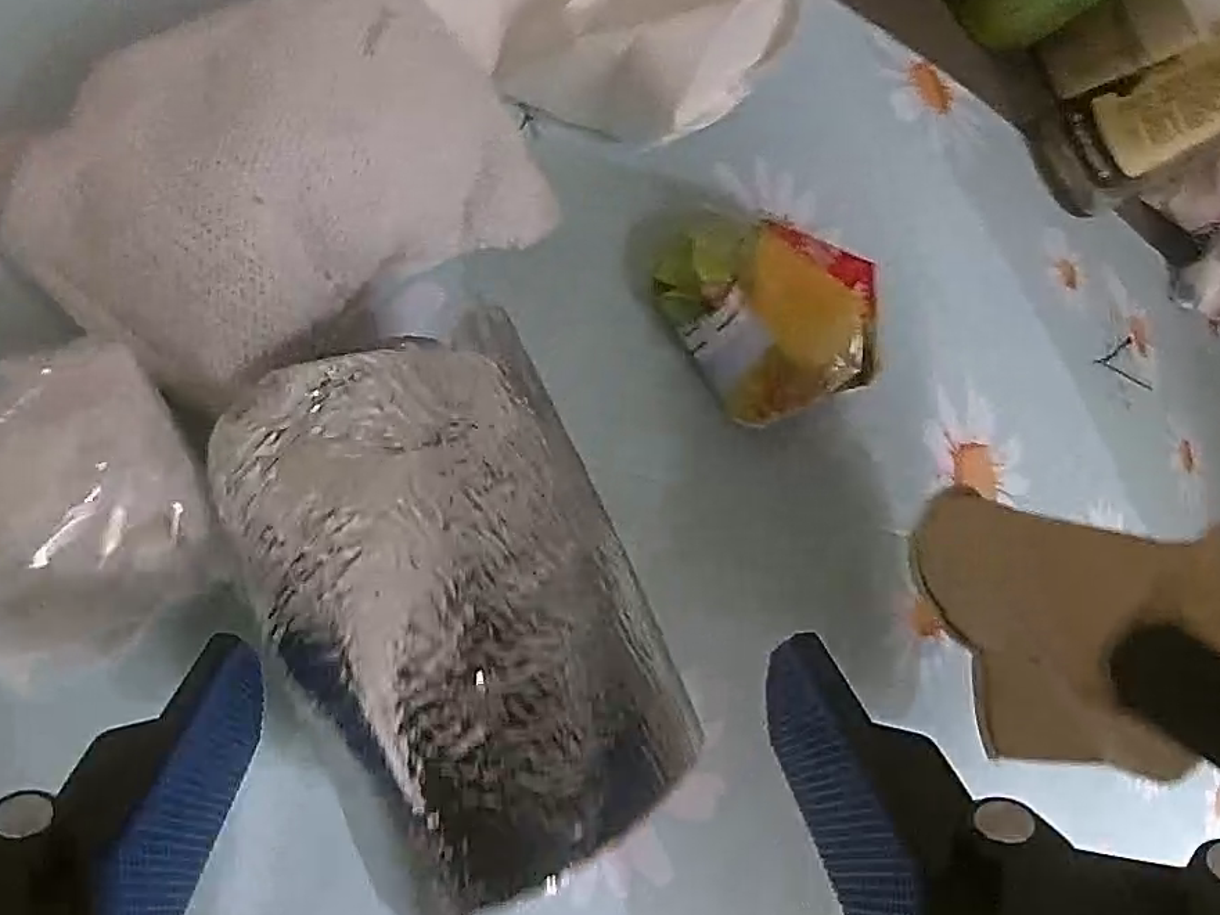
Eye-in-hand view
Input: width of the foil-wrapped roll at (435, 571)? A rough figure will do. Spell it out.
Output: fifty-one millimetres
